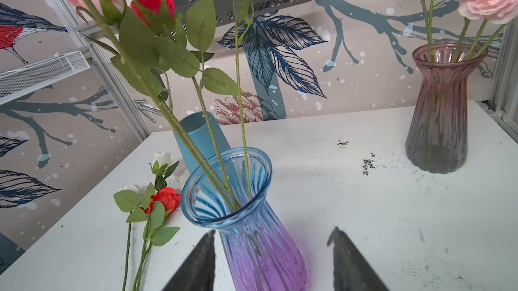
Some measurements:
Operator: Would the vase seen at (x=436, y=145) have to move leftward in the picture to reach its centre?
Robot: Yes.
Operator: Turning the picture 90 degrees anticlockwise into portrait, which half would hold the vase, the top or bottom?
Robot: Top.
